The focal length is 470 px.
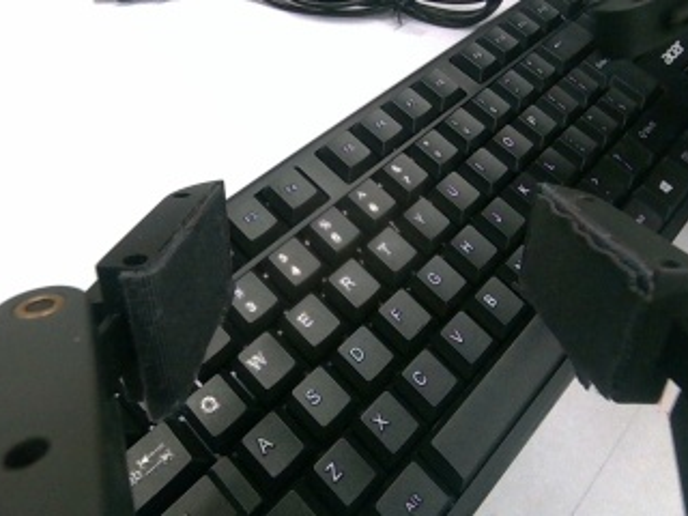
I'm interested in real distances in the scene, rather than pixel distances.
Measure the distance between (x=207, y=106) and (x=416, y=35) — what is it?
4.71 inches

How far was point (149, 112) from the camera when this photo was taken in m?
0.20

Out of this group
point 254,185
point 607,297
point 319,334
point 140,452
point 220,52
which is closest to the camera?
point 607,297

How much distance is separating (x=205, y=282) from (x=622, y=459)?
153mm

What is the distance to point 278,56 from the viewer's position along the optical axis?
0.23m

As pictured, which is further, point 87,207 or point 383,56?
point 383,56

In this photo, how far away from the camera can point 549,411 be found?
0.15 metres

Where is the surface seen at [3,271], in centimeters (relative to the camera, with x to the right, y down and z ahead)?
(-12.0, 0.5, 16.4)

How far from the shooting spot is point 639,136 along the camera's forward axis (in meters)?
0.20

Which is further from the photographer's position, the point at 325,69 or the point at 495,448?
the point at 325,69

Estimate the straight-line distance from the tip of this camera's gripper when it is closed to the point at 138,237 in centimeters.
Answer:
4.8

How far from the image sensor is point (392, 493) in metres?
0.13

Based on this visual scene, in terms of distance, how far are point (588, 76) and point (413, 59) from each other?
84 millimetres

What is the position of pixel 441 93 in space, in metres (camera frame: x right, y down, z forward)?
(0.042, -0.070, 0.198)

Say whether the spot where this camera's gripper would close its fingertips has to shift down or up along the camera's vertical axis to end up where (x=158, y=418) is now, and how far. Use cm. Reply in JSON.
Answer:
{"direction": "down", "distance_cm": 3.4}

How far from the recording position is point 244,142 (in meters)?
0.20

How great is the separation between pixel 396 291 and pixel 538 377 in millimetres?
54

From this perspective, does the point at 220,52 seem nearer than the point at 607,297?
No

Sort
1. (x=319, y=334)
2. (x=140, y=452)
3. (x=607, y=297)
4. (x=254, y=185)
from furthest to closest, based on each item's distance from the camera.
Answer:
1. (x=254, y=185)
2. (x=319, y=334)
3. (x=140, y=452)
4. (x=607, y=297)

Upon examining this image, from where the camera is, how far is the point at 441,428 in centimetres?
14.0

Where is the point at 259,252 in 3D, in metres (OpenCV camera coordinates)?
(-0.029, -0.002, 0.160)

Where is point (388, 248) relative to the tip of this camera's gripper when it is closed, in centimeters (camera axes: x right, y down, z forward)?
(1.0, 0.1, 5.4)

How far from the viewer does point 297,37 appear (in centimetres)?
23.9

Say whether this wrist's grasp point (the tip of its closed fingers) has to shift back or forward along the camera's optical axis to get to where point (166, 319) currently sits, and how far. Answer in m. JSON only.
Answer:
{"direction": "back", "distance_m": 0.028}

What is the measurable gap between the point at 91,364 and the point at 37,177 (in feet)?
0.51

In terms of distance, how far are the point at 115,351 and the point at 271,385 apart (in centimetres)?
6.7

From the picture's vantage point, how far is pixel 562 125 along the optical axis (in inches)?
8.01
